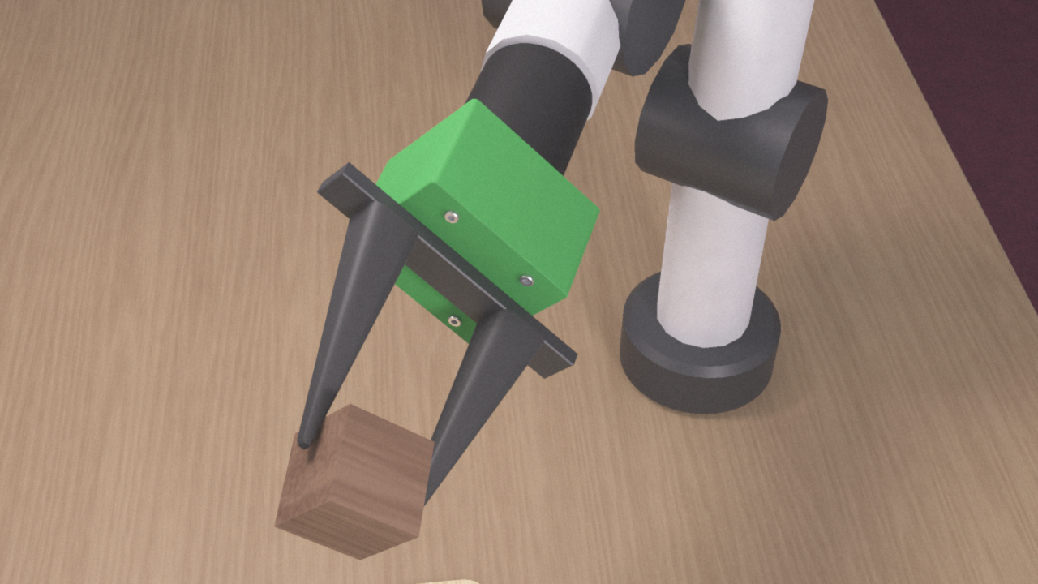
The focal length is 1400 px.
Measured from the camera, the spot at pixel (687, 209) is 647 millimetres away.
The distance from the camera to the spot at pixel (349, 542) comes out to 415 millimetres.
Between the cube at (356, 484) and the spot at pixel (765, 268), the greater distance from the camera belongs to the spot at pixel (765, 268).
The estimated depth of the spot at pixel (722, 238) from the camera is 648 millimetres.
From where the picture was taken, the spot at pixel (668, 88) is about 615 millimetres away.
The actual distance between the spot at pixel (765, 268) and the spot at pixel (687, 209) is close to 160 millimetres.
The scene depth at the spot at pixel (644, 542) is 656 millimetres.
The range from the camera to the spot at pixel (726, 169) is 609 millimetres.
